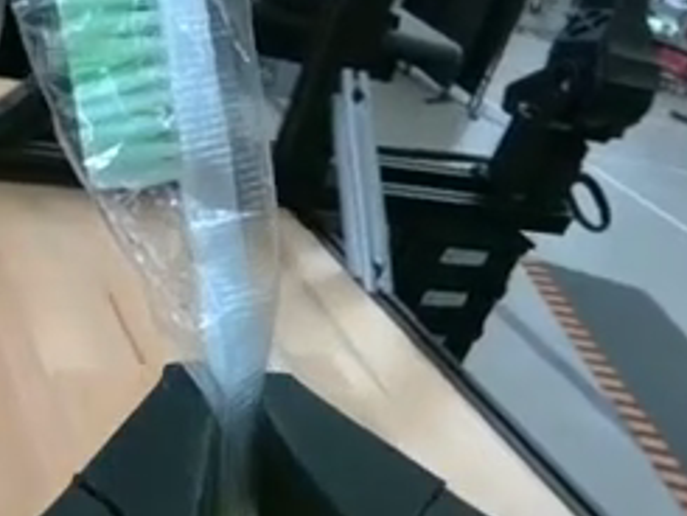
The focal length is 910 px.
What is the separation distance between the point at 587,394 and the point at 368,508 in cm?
262.0

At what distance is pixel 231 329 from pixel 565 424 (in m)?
2.40

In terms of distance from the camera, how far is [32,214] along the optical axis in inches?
19.94

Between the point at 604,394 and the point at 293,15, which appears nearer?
the point at 293,15

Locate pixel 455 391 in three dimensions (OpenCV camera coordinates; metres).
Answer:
(0.057, 0.072, 0.515)

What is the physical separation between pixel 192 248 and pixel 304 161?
1.771 ft

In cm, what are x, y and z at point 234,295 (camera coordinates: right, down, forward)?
(-1.3, 0.4, 10.3)

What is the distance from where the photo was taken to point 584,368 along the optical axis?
2733mm

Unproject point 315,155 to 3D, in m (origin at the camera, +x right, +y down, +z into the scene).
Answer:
(-0.022, -0.071, 0.637)

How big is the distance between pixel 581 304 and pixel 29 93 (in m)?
2.80

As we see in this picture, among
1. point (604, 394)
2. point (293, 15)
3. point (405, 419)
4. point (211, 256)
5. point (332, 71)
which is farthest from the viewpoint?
point (604, 394)

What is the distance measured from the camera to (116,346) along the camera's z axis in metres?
0.42

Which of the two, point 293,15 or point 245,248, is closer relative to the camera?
point 245,248

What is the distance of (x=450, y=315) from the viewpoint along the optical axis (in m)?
0.78

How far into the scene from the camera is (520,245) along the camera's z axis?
794 millimetres

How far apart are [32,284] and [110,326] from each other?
0.05 m

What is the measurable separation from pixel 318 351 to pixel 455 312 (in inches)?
12.00

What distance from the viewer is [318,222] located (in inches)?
25.31

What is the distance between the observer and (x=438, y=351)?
1.787ft

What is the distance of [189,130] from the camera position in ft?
0.34

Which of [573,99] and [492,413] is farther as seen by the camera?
[573,99]

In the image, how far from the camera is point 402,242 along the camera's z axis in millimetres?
720

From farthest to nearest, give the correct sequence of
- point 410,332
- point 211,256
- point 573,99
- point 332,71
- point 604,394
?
point 604,394 → point 573,99 → point 332,71 → point 410,332 → point 211,256
